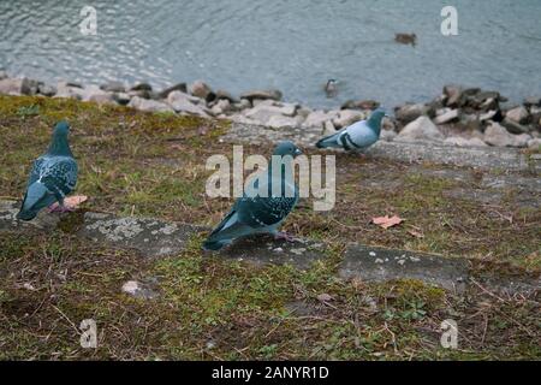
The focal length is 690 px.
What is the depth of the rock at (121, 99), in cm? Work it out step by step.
Edge pixels: (111, 96), (130, 101)
Actual size ≈ 24.7 cm
Size in the image = √((130 − 111)² + (101 − 96)²) = 20 px
Distance = focal length × actual size ÷ size in the image = 690 × 24.7 ÷ 20 = 852.1 cm
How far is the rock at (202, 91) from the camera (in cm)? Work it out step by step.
Edge pixels: (190, 85), (216, 96)
Actual size ≈ 38.6 cm
Size in the image = √((216 − 190)² + (96 − 85)²) = 28 px
Distance = focal length × actual size ÷ size in the image = 690 × 38.6 ÷ 28 = 951.2 cm
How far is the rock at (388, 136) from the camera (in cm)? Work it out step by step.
Edge pixels: (380, 131), (396, 135)
Actual size ≈ 17.8 cm
Size in the image = √((396 − 380)² + (135 − 131)²) = 16 px
Distance = focal length × actual size ÷ size in the image = 690 × 17.8 ÷ 16 = 767.6 cm
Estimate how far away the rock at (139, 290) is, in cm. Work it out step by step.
Edge pixels: (123, 283), (155, 297)
Actual size ≈ 16.5 cm
Size in the image = √((155 − 123)² + (297 − 283)²) = 35 px
Distance = focal length × actual size ÷ size in the image = 690 × 16.5 ÷ 35 = 325.3 cm
